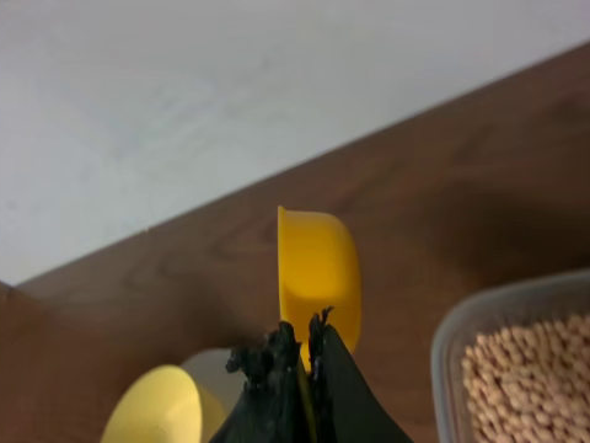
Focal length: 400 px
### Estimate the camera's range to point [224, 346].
436 mm

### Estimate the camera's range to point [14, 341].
765 mm

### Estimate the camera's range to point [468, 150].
399 mm

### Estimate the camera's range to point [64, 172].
612 mm

